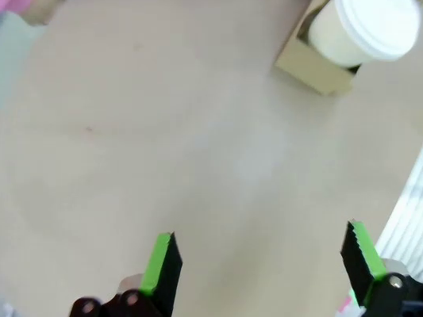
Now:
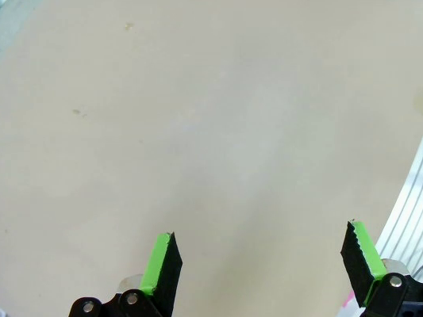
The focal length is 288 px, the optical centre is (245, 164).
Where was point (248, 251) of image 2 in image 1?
[250, 258]
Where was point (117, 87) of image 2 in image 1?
[130, 103]
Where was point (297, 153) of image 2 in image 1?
[297, 168]
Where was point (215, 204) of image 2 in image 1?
[220, 214]
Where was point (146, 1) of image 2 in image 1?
[157, 20]
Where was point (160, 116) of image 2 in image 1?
[171, 132]
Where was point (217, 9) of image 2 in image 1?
[224, 29]
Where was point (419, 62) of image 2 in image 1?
[419, 79]
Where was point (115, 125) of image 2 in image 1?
[128, 139]
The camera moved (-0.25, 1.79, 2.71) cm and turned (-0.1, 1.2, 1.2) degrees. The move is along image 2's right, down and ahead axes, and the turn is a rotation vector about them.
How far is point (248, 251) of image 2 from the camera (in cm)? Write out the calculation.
Match in image 1: (250, 258)
Lens distortion: small
Corrected for the turn = (250, 258) rotated by (0.1, -1.2, -1.2) degrees = (246, 257)
Parallax in y = 257 - 251 = 6 px, too small to triangulate
Depth by eye ≈ 34.4 cm
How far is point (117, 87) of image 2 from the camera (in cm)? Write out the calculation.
Match in image 1: (130, 103)
Lens distortion: too large to triangulate
Depth by eye ≈ 32.0 cm
